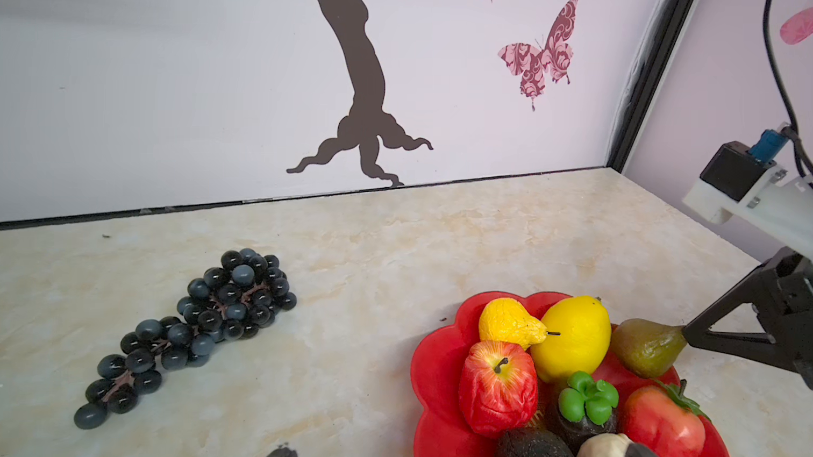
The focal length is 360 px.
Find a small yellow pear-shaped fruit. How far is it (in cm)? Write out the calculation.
Position in the image: (505, 321)
Edge pixels: (481, 315), (546, 330)
Span in the image = √((546 - 481)² + (330 - 315)²) = 67 px
Actual span ≈ 6.2 cm
Distance = focal length × actual span / span in the image = 360 × 6.2 / 67 = 33.3 cm
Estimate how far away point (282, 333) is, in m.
0.365
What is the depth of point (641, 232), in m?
0.631
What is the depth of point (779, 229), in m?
0.236
